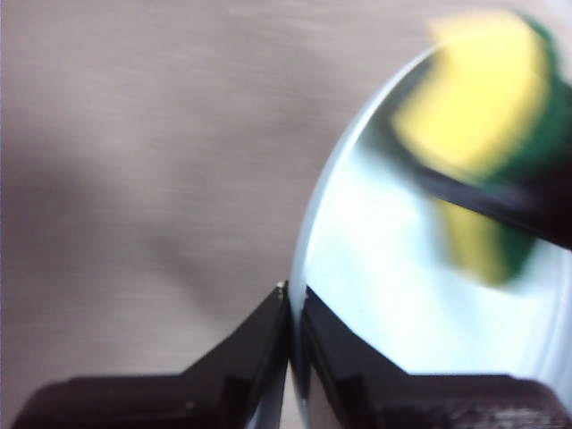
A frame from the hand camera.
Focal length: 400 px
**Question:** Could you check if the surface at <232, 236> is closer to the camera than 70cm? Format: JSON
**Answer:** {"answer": true}

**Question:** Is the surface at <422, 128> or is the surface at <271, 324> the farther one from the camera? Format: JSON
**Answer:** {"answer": "surface at <422, 128>"}

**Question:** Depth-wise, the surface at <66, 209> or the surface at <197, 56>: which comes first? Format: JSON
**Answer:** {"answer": "surface at <66, 209>"}

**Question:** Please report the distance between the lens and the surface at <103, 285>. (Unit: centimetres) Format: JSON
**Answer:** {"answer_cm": 28.6}

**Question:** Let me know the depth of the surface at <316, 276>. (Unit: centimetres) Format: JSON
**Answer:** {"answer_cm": 13.6}

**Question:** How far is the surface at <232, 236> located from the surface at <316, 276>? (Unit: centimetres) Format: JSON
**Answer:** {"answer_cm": 20.6}

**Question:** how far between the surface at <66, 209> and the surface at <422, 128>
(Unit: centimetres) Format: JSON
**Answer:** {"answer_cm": 25.7}

